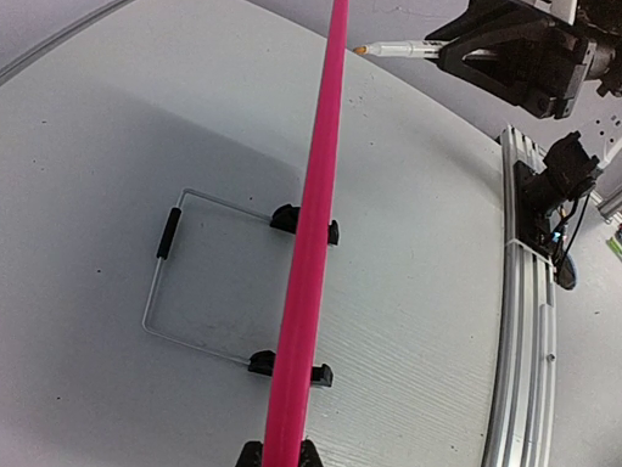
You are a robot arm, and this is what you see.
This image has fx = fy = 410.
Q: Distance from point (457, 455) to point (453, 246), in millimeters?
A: 266 mm
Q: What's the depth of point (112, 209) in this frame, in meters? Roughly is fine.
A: 0.38 m
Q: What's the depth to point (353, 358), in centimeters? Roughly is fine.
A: 39 cm
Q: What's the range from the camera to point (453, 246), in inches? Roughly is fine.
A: 21 in
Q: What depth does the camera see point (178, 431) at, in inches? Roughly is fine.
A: 12 in
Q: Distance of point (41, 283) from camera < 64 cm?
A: yep
